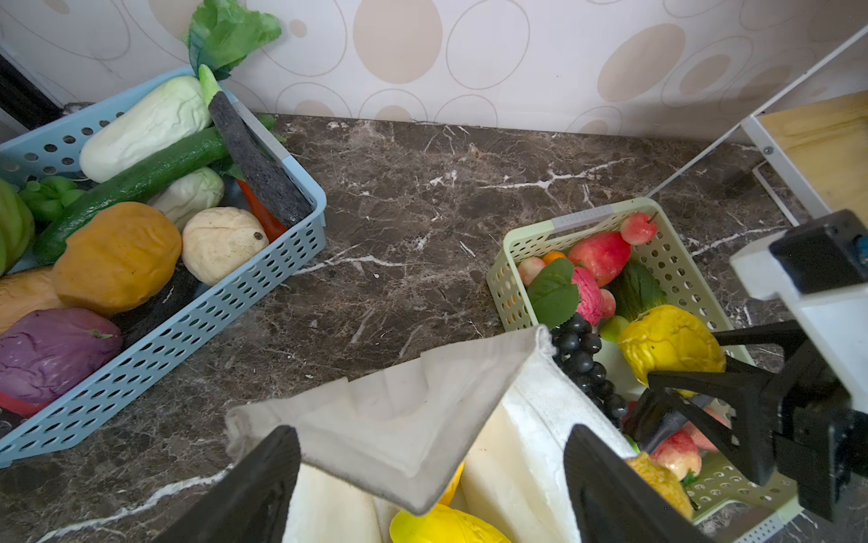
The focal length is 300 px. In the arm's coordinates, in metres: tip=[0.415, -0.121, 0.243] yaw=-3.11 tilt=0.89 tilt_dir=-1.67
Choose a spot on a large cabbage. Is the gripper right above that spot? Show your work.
Large cabbage: pixel (79, 334)
Going straight down, the gripper lands at: (390, 425)
Gap right in the image ≈ -0.212 m
Gap up in the image ≈ 0.055 m
Image right, in the arm's axes = (cos(yaw), sin(yaw)) = (cos(-3.11), sin(-3.11)) = (-1.000, -0.032)
Image up, in the arm's axes = (-sin(yaw), cos(yaw)) = (0.032, -1.000)
Move = gap right · image right + gap up · image up = -0.212 · (-1.000, -0.032) + 0.055 · (0.032, -1.000) = (0.214, -0.048) m
Goal = tip + move = (0.415, -0.121) + (0.214, -0.048) = (0.629, -0.169) m
Distance to move = √(0.214² + (-0.048)²) = 0.219 m
Lined up (within 0.02 m)? 0.219 ≥ 0.02, so no
